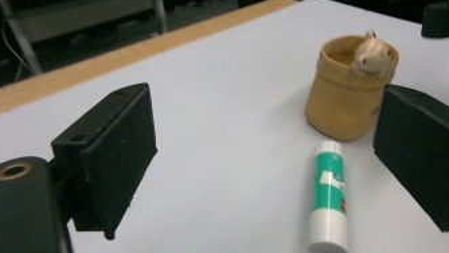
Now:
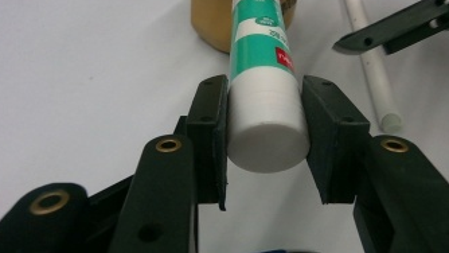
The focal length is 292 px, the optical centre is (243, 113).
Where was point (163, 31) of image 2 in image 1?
[279, 115]
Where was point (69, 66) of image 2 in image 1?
[216, 130]
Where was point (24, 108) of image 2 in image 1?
[189, 153]
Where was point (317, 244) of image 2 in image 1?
out of view
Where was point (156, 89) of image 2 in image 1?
[278, 154]
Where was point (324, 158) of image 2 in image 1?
on the gripper
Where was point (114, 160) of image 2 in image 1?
[253, 198]
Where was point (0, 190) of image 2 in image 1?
[179, 204]
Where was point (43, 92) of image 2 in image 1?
[200, 145]
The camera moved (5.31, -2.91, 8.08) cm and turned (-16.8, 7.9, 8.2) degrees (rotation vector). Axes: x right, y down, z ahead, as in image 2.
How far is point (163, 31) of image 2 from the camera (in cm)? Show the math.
In image 1: (279, 115)
Lens distortion: small
With the camera's turn undone = (279, 115) rotated by (16.8, -7.9, -8.2) degrees = (233, 25)
Disparity in x = 233 - 163 = 70 px
Pixels from centre = 233 - 243 = -10 px
Depth = (focal length × move right - pixels from centre × move ahead) / disparity = (292 × 5.31 - (-10) × 8.08) / 70 = (1550.52 - (-80.8)) / 70 = 1631.32 / 70 = 23.3 cm
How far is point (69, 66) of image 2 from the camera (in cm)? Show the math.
In image 1: (216, 130)
Lens distortion: small
With the camera's turn undone = (216, 130) rotated by (16.8, -7.9, -8.2) degrees = (170, 50)
Disparity in x = 170 - 69 = 101 px
Pixels from centre = 170 - 243 = -73 px
Depth = (focal length × move right - pixels from centre × move ahead) / disparity = (292 × 5.31 - (-73) × 8.08) / 101 = (1550.52 - (-589.84)) / 101 = 2140.36 / 101 = 21.2 cm
